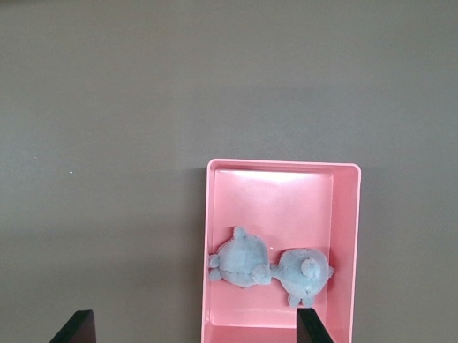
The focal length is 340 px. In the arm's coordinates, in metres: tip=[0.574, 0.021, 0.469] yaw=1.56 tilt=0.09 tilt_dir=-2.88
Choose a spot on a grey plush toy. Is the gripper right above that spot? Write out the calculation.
Grey plush toy: pixel (240, 264)
Where the gripper would land: (216, 216)
Error right in the image ≈ 0.040 m
Error up in the image ≈ -0.074 m
Image right, in the arm's axes = (cos(yaw), sin(yaw)) = (cos(1.56), sin(1.56)) = (0.011, 1.000)
Image up, in the arm's axes = (-sin(yaw), cos(yaw)) = (-1.000, 0.011)
Move = error right · image right + error up · image up = 0.040 · (0.011, 1.000) + (-0.074) · (-1.000, 0.011) = (0.074, 0.039) m
Target = tip + move = (0.574, 0.021) + (0.074, 0.039) = (0.648, 0.060) m
Length of the move = √(0.074² + 0.039²) = 0.084 m
Lined up (within 0.02 m)? 0.084 ≥ 0.02, so no
